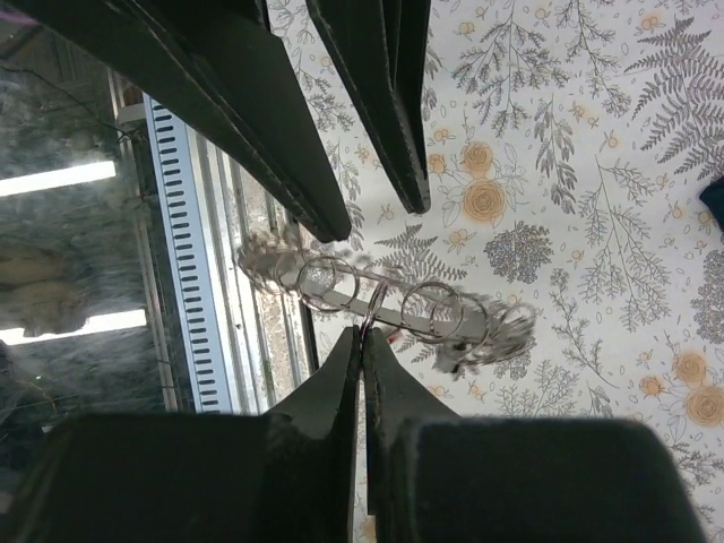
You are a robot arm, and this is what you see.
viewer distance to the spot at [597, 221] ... 41.1 centimetres
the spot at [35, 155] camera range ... 46.1 centimetres
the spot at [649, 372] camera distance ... 41.9 centimetres
